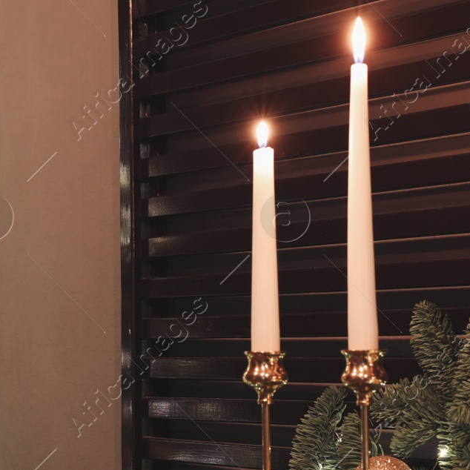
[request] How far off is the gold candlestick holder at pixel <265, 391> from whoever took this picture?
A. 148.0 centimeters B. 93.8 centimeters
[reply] B. 93.8 centimeters
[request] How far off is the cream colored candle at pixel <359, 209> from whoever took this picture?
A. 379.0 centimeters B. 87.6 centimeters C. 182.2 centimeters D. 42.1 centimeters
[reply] B. 87.6 centimeters
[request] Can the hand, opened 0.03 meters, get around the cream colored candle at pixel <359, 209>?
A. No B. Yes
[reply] B. Yes
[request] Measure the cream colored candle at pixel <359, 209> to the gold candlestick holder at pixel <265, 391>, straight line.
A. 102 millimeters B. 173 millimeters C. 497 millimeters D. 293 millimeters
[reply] B. 173 millimeters
